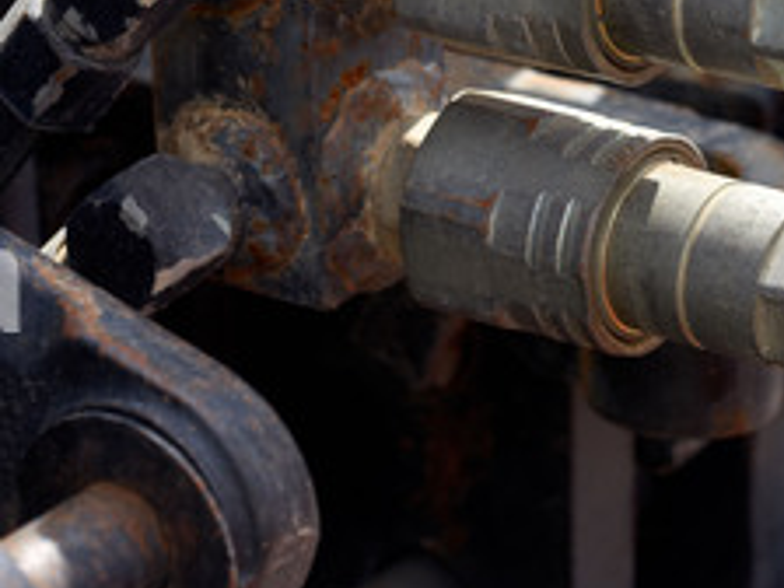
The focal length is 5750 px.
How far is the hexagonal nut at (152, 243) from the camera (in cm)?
103.9
